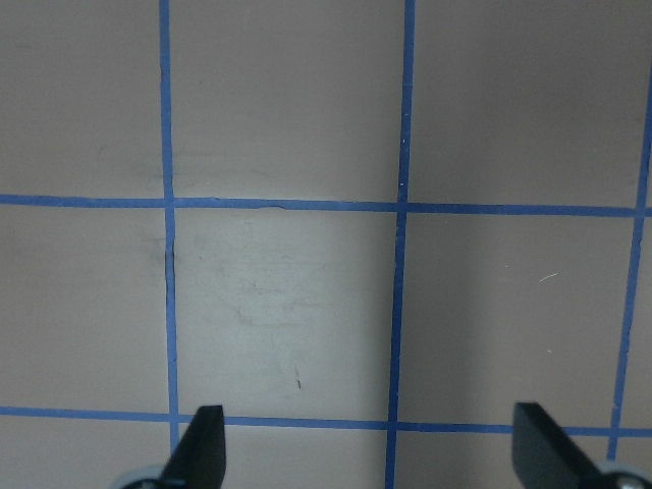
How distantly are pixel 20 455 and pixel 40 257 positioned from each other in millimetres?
233

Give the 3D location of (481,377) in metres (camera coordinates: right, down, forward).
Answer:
(0.161, 0.143, 0.504)

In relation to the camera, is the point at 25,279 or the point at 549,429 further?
the point at 25,279

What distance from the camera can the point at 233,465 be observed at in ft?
1.725

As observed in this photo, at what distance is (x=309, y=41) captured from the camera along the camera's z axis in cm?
46.2

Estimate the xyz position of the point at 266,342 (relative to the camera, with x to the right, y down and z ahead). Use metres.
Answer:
(-0.069, 0.106, 0.505)

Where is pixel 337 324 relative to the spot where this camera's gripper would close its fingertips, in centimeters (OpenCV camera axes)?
(-0.4, 2.7, 34.0)

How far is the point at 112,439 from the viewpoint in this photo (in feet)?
1.724

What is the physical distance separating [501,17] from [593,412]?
42.0cm

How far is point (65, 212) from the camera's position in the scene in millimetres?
492

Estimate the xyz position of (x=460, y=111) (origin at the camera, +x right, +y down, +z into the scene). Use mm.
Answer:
(129, -131, 468)

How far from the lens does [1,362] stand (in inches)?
20.34

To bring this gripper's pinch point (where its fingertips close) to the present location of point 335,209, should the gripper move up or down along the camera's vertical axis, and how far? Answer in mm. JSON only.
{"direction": "up", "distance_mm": 94}

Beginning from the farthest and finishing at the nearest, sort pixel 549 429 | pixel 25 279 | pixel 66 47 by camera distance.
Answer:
pixel 25 279 > pixel 66 47 > pixel 549 429

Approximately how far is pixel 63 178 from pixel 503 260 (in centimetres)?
46.3

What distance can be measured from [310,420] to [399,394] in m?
0.102

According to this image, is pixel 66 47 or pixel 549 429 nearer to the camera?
pixel 549 429

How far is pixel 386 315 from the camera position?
0.498 m

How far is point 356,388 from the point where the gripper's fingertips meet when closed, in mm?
363

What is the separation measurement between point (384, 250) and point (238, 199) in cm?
15.9

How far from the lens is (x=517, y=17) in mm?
454

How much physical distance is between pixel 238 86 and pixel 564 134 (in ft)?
1.076

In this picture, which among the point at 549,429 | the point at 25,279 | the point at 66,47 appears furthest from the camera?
the point at 25,279

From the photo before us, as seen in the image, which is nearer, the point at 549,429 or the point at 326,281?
the point at 549,429

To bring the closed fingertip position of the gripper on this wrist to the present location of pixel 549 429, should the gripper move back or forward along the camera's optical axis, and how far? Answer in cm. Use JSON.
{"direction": "back", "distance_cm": 3.4}

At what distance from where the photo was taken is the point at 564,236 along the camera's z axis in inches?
18.97

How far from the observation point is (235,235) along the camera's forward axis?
1.610ft
